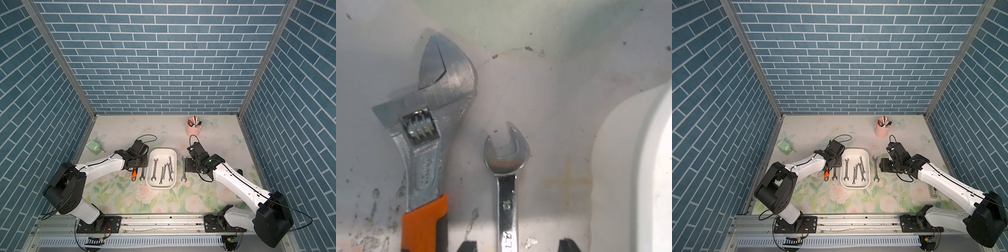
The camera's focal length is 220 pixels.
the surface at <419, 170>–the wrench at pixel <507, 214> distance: 5.5 centimetres
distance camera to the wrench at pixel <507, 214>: 13.4 centimetres
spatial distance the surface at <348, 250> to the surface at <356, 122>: 6.7 centimetres
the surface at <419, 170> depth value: 12.5 centimetres
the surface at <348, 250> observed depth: 13.4 centimetres
